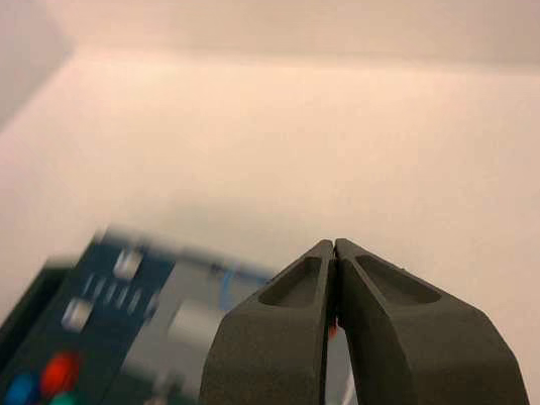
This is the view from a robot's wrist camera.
How much jaw opening does the red button require?
A. 3 centimetres
B. 6 centimetres
C. 4 centimetres
A. 3 centimetres

